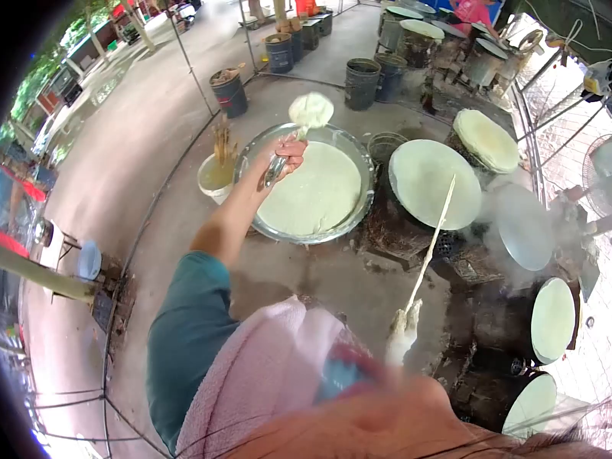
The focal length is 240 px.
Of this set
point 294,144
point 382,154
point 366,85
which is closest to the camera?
point 294,144

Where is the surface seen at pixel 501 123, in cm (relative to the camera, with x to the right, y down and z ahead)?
(183.6, -109.7, 152.0)

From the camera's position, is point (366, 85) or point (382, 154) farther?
point (366, 85)

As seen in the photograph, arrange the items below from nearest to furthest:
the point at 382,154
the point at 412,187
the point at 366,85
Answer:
the point at 412,187
the point at 382,154
the point at 366,85

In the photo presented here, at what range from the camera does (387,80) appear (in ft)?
5.546

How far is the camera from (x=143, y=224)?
1.725 m

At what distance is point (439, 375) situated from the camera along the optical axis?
1129 millimetres

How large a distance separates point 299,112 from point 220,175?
72.8cm

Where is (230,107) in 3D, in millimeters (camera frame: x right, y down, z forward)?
(-738, -1126, 1909)

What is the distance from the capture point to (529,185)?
1519mm

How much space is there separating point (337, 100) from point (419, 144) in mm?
1353

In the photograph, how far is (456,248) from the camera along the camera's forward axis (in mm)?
973

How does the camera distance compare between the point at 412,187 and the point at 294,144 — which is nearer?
the point at 294,144

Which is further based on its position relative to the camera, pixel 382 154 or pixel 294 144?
pixel 382 154

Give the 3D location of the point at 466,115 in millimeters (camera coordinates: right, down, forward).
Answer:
(738, -572, 839)

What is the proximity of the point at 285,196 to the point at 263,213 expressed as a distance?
0.108 metres

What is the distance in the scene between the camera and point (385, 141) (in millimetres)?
1314

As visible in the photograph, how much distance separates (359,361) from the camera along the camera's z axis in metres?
0.295

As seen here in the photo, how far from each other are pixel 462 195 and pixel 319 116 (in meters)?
0.595

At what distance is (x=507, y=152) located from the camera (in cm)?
78.8

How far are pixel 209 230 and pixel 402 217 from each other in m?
0.654

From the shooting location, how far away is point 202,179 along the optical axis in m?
1.074

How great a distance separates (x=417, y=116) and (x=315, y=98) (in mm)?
1831
